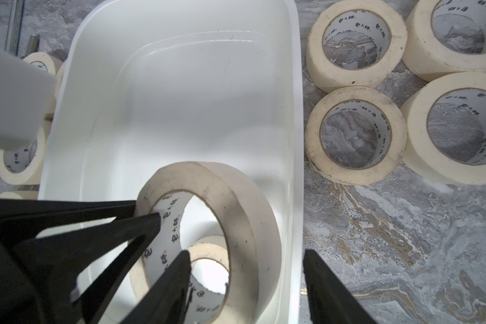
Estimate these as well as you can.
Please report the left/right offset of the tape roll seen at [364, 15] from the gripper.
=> The sideways correction needed to align the end effector with the tape roll seen at [364, 15] is 155 mm right.
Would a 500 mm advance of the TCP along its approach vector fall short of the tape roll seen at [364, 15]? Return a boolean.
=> False
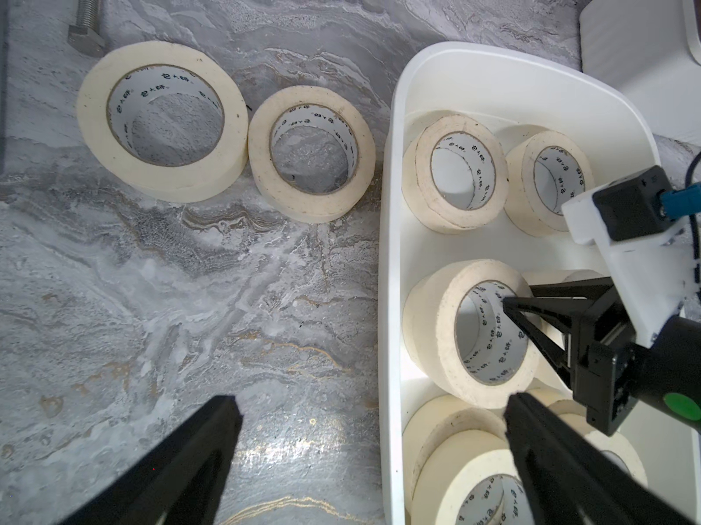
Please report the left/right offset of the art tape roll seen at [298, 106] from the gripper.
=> The sideways correction needed to align the end effector with the art tape roll seen at [298, 106] is 66 mm left.
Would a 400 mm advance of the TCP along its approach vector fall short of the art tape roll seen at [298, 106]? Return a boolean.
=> False
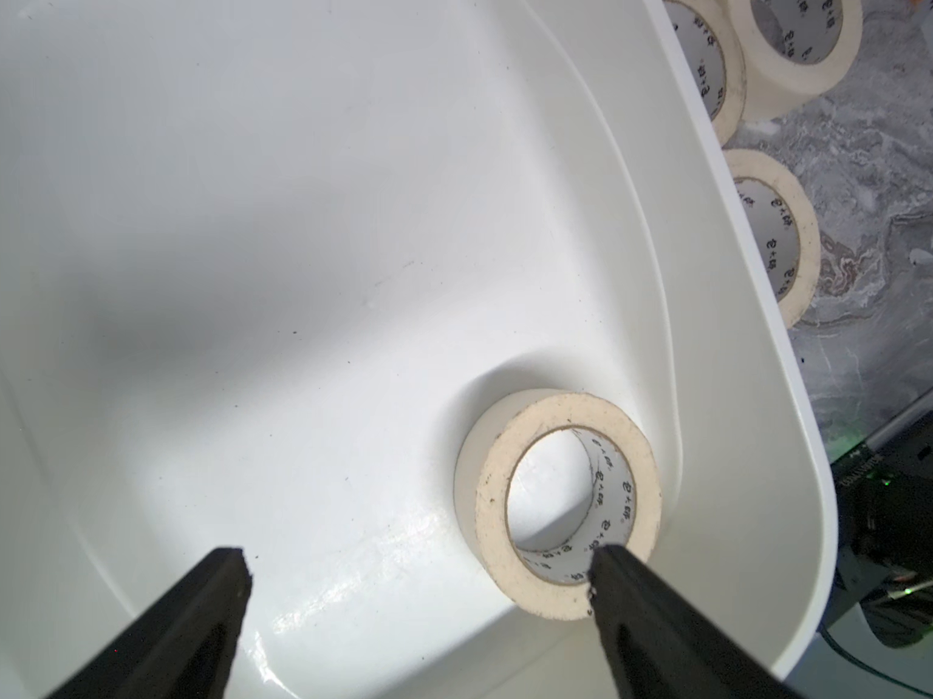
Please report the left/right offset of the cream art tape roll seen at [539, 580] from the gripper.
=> The sideways correction needed to align the end effector with the cream art tape roll seen at [539, 580] is 64 mm right.
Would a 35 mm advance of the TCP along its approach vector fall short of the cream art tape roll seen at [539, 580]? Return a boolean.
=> True
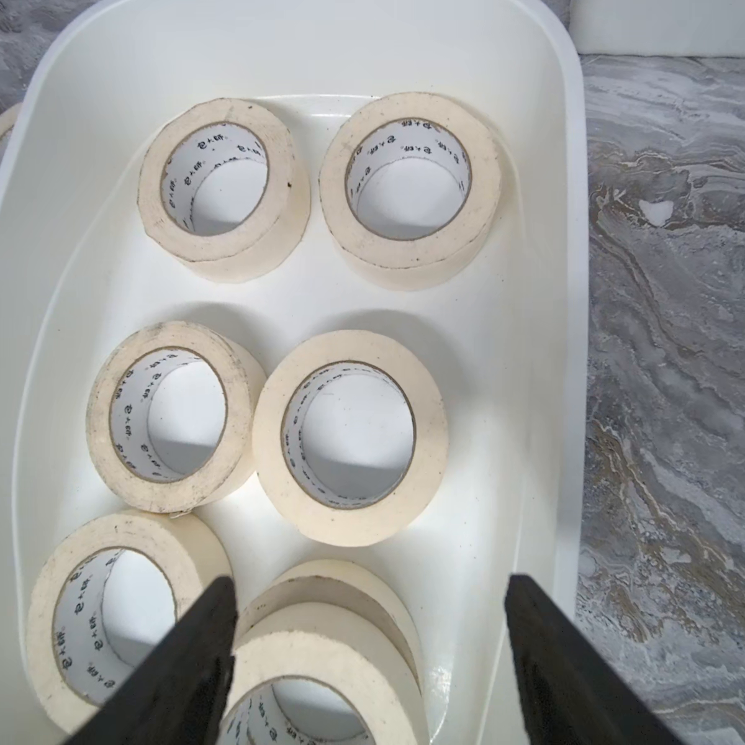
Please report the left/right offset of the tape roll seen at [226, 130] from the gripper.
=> The sideways correction needed to align the end effector with the tape roll seen at [226, 130] is 112 mm left.
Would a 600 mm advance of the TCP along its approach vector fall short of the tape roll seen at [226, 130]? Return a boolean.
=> False
